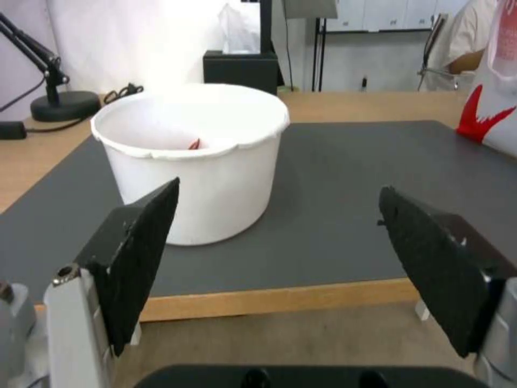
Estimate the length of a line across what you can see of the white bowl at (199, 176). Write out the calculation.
Physical size ≈ 22.0 cm
Edges: (183, 85), (212, 242)
Size in pixels = sqrt((212 - 183)^2 + (242 - 85)^2) = 160 px
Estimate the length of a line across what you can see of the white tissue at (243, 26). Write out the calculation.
Physical size ≈ 10.3 cm
Edges: (221, 26), (259, 26)
Size in pixels = 259 - 221 = 38 px
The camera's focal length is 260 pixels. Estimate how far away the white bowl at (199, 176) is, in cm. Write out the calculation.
Depth = focal length * physical size / size in pixels = 260 * 22.0 / 160 = 35.8 cm
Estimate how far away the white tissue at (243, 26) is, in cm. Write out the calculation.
Depth = focal length * physical size / size in pixels = 260 * 10.3 / 38 = 70.5 cm
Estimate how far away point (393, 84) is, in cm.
326.9
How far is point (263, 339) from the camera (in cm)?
111.0
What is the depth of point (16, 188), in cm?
37.9
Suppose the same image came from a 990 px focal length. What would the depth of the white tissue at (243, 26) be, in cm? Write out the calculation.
Depth = focal length * physical size / size in pixels = 990 * 10.3 / 38 = 268.3 cm
